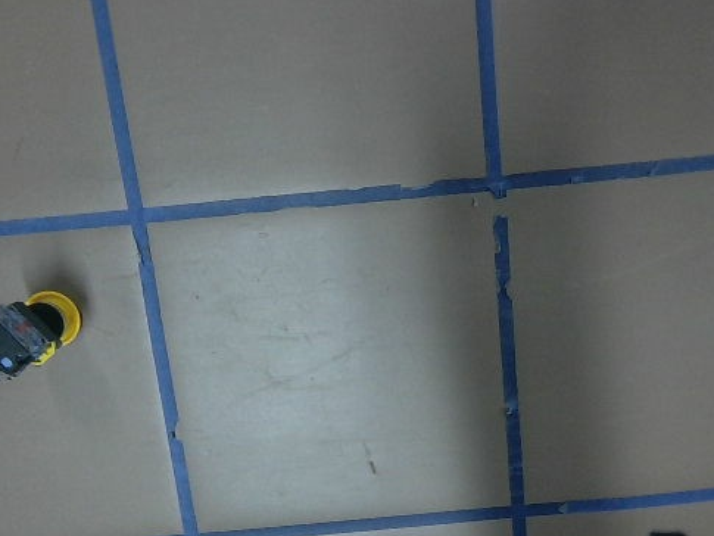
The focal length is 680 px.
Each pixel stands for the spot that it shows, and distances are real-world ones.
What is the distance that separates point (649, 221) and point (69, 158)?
0.385 metres

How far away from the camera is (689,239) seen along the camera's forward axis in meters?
0.452

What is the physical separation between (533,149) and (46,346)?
331mm

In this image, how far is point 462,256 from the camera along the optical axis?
45.9 centimetres

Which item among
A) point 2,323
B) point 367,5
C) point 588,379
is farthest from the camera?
point 588,379

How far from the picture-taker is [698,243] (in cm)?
45.2

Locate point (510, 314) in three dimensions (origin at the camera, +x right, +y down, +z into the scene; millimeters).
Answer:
(105, 32, 464)

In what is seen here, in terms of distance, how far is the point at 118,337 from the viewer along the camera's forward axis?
1.564 feet

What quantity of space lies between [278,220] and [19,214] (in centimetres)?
17.3

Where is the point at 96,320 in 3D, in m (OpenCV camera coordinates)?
(-0.179, 0.036, 0.475)

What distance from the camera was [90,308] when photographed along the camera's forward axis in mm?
474

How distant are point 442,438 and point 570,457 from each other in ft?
0.307

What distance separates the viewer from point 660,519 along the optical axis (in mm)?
485

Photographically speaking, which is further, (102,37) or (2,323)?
(102,37)

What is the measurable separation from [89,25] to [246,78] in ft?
0.338

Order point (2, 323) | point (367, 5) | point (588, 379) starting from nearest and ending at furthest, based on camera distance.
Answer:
point (2, 323)
point (367, 5)
point (588, 379)

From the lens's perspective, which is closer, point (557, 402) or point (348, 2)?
point (348, 2)

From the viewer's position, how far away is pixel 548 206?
17.79 inches

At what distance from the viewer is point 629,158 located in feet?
1.460

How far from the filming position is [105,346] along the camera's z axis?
1.568 ft

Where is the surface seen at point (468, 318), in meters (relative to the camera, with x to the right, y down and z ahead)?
(0.077, 0.035, 0.466)

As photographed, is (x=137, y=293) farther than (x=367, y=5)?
Yes

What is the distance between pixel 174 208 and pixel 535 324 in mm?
256
